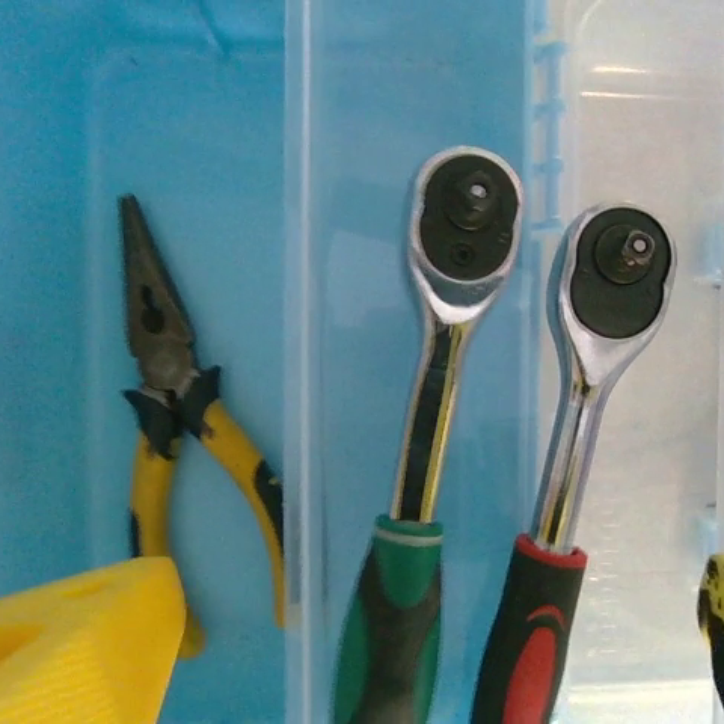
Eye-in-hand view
**If the gripper stays where it is, which is closer to its fingertips, the yellow-handled pliers located at (156, 466) or the red-handled ratchet located at (576, 453)? Return JSON.**
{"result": "red-handled ratchet"}

**Would carrying the yellow-handled pliers located at (156, 466) to the green-handled ratchet located at (438, 453) move it farther from the camera or closer to the camera? Return JSON.**
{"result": "closer"}

**Horizontally in the image, is the yellow-handled pliers located at (156, 466) on the left or the right of the green-handled ratchet located at (438, 453)? Return JSON.**
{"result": "left"}

